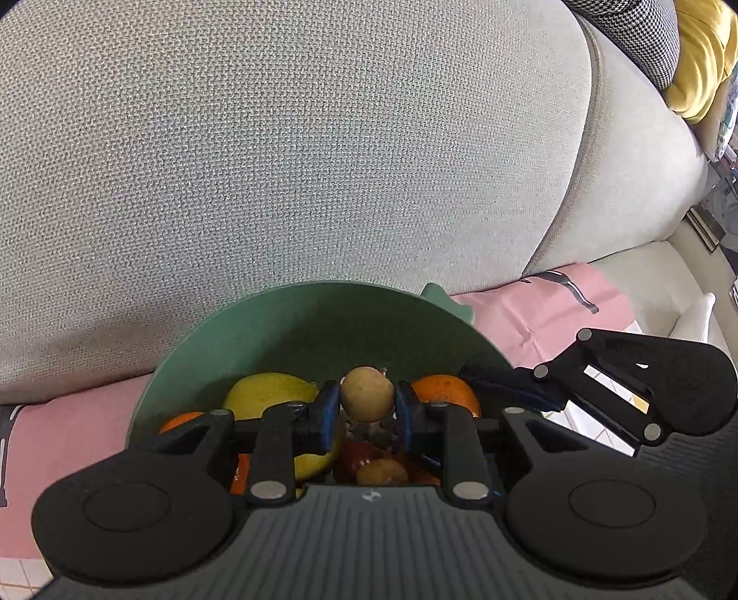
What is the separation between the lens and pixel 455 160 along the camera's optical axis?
206 mm

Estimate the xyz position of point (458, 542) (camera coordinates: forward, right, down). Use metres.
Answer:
(0.047, 0.015, 0.039)

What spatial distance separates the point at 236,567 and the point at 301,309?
139 mm

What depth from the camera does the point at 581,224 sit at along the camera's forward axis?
13.69 inches

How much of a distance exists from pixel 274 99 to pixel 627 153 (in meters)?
0.410

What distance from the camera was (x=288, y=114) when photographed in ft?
0.468

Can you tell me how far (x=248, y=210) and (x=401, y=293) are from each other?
0.090 m

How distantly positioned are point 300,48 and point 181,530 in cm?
17.9

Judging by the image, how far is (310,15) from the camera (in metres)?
0.115

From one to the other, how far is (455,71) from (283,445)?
20.8 centimetres

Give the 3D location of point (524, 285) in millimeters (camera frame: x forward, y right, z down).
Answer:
(345, 166, -24)

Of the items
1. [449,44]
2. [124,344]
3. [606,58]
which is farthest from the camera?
[606,58]

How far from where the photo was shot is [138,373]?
7.65 inches

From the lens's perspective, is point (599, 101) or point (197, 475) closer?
point (197, 475)

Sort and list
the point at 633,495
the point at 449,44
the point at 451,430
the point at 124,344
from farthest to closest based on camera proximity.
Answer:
the point at 124,344, the point at 449,44, the point at 451,430, the point at 633,495

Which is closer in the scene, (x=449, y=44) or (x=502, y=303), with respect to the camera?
(x=449, y=44)

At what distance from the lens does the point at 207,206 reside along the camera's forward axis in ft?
0.498

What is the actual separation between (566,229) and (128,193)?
0.406 metres

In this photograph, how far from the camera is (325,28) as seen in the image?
0.402 feet

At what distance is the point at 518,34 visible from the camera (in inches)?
6.55

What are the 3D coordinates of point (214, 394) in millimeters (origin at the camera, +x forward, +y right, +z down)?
(157, -79, 44)

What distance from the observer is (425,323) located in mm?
184

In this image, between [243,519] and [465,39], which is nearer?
[243,519]
